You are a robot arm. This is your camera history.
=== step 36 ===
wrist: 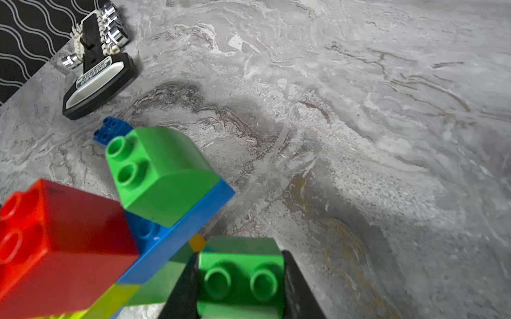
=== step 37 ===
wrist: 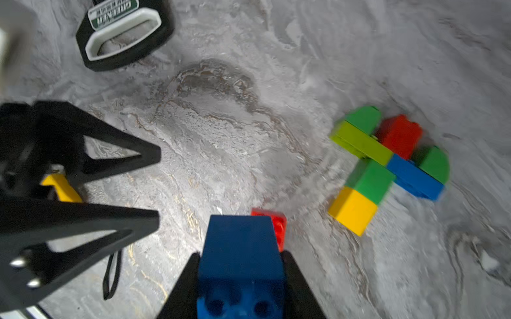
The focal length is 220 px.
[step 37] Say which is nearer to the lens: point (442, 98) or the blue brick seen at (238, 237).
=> the blue brick seen at (238, 237)
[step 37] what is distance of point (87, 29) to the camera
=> about 26.8 cm
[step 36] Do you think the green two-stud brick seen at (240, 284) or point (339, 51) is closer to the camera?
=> the green two-stud brick seen at (240, 284)
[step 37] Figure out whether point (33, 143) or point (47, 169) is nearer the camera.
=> point (33, 143)
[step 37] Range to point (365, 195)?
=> about 26.2 cm
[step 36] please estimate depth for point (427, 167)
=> about 17.8 cm
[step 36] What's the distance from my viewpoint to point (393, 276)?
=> about 15.7 cm
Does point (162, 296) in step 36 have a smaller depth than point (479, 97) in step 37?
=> yes
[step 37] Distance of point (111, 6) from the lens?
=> about 26.7 cm
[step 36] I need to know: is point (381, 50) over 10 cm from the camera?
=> yes
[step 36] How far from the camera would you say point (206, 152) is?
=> about 23.7 cm
